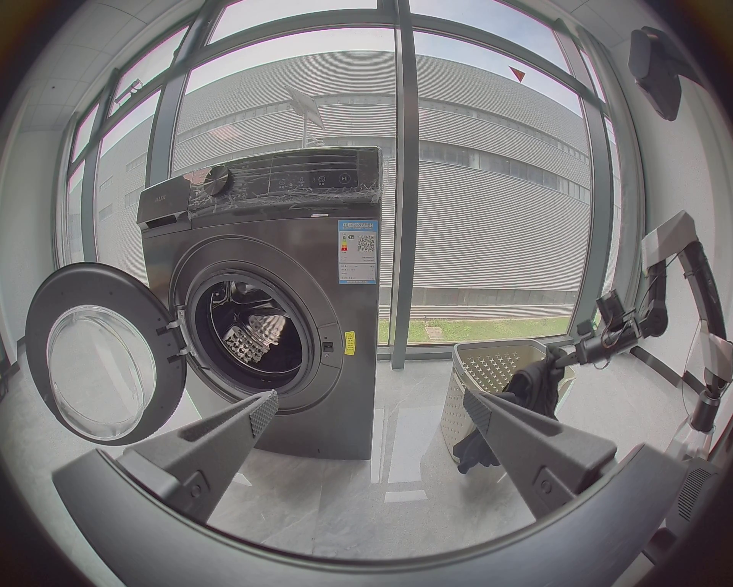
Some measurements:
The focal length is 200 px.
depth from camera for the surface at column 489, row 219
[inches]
Approximately 36 in.
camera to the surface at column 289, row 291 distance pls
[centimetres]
The depth is 36 cm.
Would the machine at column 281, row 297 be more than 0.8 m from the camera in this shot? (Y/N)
N.
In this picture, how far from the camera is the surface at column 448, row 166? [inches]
Roughly 33 in from the viewpoint.
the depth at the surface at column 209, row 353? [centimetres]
It's roughly 42 cm from the lens.
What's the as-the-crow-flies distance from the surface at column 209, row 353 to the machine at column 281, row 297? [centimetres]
It comes to 29 cm.
